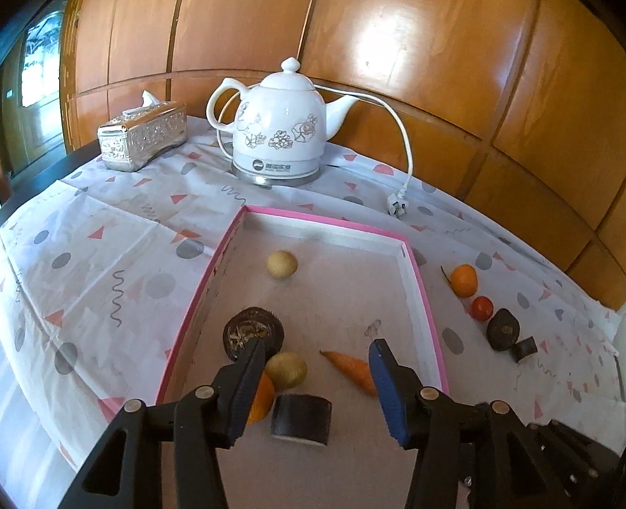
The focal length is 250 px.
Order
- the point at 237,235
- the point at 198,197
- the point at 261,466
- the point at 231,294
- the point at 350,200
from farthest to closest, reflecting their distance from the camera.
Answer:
the point at 350,200
the point at 198,197
the point at 237,235
the point at 231,294
the point at 261,466

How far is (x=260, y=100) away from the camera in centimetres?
29.9

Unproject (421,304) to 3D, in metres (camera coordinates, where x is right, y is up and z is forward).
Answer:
(0.096, -0.043, 0.207)

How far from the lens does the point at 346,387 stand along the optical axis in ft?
0.535

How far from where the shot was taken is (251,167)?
354mm

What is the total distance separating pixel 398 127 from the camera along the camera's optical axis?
41.2cm

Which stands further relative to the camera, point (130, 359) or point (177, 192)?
point (177, 192)

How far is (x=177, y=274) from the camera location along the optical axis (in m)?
0.214

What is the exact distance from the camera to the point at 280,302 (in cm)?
20.9

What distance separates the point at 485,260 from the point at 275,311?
0.320 metres

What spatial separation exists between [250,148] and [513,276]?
452 mm

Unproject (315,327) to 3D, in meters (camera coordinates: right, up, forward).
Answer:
(0.002, -0.059, 0.197)

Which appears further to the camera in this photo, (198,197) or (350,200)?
(350,200)

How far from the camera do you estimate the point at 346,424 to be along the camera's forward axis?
0.142m

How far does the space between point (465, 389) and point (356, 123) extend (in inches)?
17.93

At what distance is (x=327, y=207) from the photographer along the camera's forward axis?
331 millimetres

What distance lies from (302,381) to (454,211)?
435 millimetres
